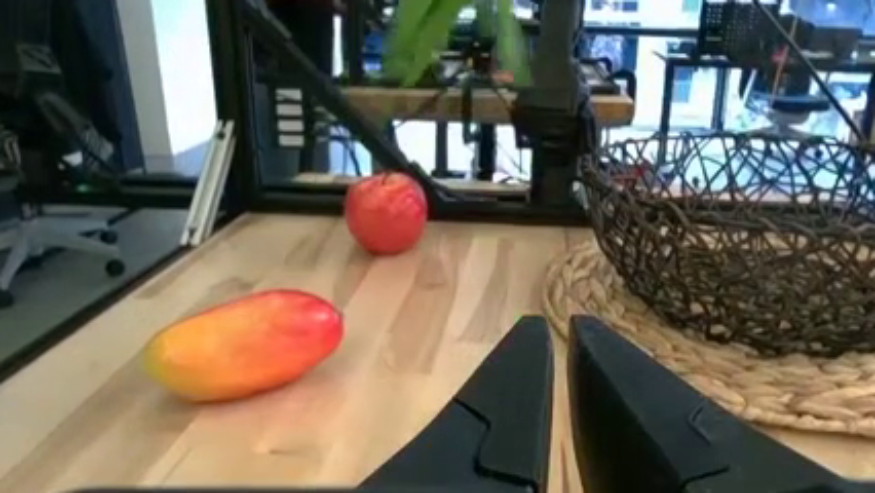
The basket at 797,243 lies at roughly 41.6 cm from the camera.
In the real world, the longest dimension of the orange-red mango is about 11.2 cm.
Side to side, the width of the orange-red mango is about 5.7 cm.
